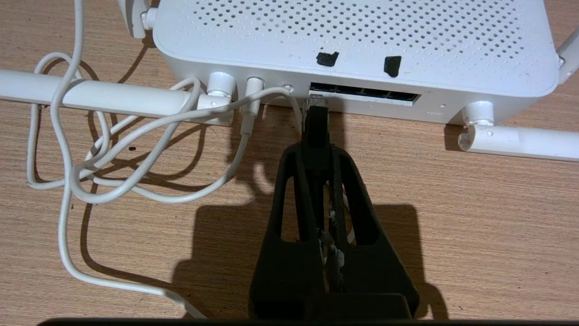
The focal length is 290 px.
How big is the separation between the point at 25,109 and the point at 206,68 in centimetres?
10.9

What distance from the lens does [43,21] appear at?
179 millimetres

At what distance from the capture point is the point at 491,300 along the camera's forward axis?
138mm

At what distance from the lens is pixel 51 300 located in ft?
0.431

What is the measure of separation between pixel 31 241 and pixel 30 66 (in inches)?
4.01

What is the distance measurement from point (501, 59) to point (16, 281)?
24.6 centimetres

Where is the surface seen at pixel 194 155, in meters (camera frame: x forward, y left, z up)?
(0.155, 0.050, 0.005)

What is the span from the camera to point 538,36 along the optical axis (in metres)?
0.141

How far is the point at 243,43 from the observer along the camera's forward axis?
135mm

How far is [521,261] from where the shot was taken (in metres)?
0.144

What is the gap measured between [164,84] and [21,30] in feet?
0.316

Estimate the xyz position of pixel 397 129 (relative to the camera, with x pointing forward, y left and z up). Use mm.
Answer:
(163, -60, 20)

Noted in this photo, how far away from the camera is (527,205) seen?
152mm

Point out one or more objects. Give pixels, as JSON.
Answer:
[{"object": "ethernet cable", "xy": [315, 129]}]

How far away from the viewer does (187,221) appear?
14.4 cm
